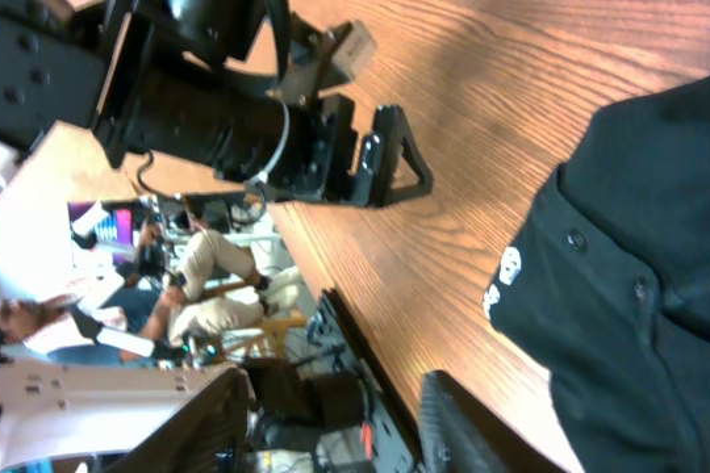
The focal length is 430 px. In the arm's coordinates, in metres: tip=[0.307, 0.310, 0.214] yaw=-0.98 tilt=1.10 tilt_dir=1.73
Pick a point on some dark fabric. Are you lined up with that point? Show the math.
Dark fabric: pixel (625, 306)
Going straight down, the gripper lands at: (697, 309)
Gap right in the picture ≈ -0.031 m
Gap up in the picture ≈ -0.005 m
Picture right, in the arm's axes = (cos(yaw), sin(yaw)) = (cos(-0.98), sin(-0.98)) = (0.557, -0.830)
Picture up, in the arm's axes = (-sin(yaw), cos(yaw)) = (0.830, 0.557)
Move = gap right × picture right + gap up × picture up = -0.031 × (0.557, -0.830) + (-0.005) × (0.830, 0.557) = (-0.021, 0.023) m
Target = tip + move = (0.307, 0.310) + (-0.021, 0.023) = (0.286, 0.333) m
Distance to move = √((-0.021)² + 0.023²) = 0.031 m
Lined up (within 0.02 m)? 0.031 ≥ 0.02, so no
